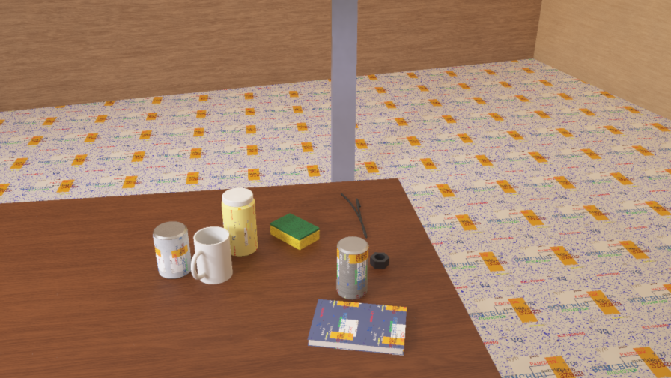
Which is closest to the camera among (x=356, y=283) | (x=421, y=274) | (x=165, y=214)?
(x=356, y=283)

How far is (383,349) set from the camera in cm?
116.8

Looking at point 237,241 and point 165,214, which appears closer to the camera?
point 237,241

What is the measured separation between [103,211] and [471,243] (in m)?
1.711

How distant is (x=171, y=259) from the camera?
135.0 cm

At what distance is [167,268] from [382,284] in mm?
475

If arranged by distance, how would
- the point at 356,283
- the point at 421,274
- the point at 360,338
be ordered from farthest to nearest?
the point at 421,274 → the point at 356,283 → the point at 360,338

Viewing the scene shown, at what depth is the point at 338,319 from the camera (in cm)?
123.4

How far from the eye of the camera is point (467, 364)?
114.4cm

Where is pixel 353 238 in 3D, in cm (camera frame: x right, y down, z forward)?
(3.9, 10.5, 130.0)

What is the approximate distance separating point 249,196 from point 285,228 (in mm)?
147

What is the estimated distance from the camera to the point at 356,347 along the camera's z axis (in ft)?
3.857

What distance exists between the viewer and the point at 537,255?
273.0 centimetres

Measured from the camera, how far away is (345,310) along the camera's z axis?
125.7cm

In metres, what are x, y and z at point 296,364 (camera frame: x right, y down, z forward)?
(-0.073, 0.324, 1.145)

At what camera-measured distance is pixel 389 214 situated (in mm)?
1634

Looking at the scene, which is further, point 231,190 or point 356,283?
point 231,190

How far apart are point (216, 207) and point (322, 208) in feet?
0.935

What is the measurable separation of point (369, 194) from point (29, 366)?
3.088 feet

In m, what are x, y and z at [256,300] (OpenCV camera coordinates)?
(-0.168, 0.236, 1.312)

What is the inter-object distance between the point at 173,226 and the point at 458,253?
165.6cm

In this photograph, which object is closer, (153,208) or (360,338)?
(360,338)

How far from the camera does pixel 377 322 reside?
1226 mm
